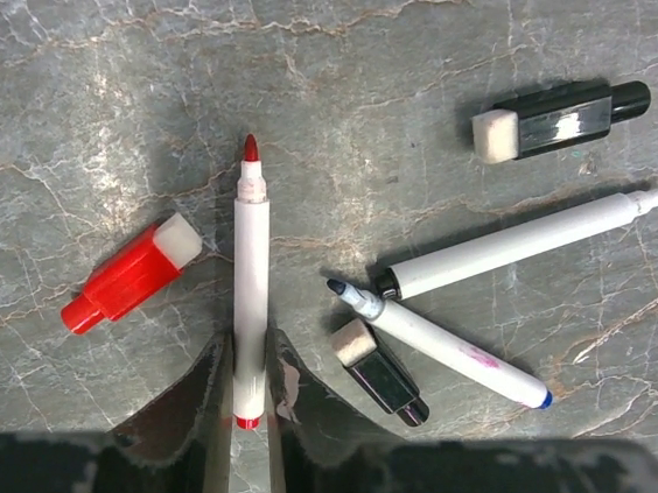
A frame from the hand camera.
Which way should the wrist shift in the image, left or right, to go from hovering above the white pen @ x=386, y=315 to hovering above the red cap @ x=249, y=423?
Left.

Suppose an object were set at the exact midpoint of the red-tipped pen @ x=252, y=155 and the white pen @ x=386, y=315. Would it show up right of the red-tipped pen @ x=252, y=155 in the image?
Yes.

